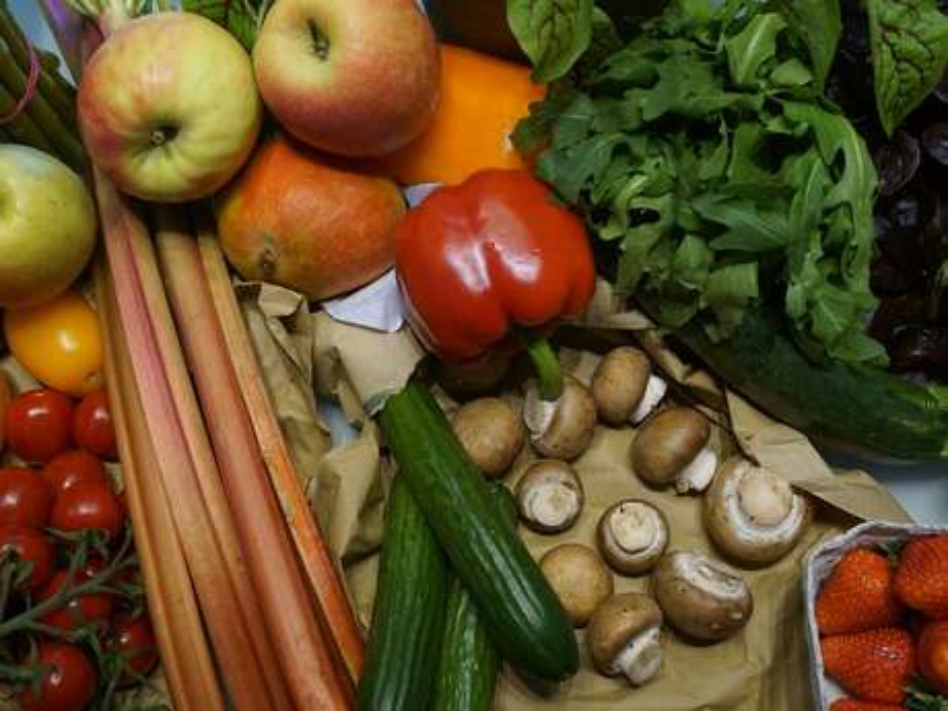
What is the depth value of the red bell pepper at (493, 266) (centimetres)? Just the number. 75.3
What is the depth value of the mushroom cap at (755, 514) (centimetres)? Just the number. 77.2
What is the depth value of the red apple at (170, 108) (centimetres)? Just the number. 73.4
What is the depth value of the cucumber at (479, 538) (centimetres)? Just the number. 74.8
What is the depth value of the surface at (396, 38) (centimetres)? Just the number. 74.4
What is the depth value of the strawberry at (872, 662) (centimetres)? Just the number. 75.5
